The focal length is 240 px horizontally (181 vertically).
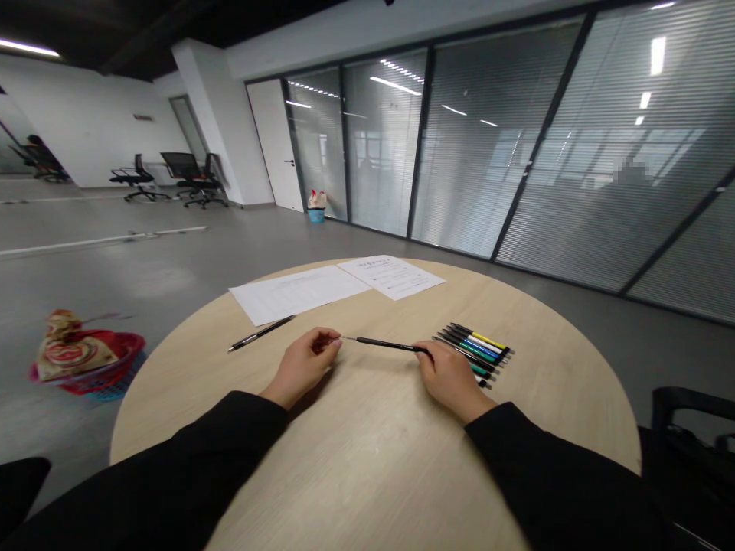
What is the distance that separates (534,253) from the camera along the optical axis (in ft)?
8.53

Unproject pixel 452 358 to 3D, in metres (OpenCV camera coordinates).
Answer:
(0.123, 0.158, 0.335)

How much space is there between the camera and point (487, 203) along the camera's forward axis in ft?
17.22

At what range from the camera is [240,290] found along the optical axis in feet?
2.22

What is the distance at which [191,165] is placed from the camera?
5.21 metres

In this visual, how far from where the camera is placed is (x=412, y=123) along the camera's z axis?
7.835 ft

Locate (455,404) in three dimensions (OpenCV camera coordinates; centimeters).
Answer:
(11.7, 22.6, 30.7)

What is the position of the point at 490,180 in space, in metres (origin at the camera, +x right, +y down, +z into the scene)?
(3.194, -3.265, 5.982)

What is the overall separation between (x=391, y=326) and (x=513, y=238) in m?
2.84

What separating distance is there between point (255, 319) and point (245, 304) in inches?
3.12

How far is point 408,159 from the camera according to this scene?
2720mm

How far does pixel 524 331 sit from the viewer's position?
0.50 m

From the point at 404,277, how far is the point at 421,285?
6.8 cm

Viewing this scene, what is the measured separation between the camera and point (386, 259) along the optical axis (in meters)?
0.89

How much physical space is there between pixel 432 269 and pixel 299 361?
0.56 metres

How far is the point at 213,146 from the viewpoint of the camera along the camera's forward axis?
4.38 metres
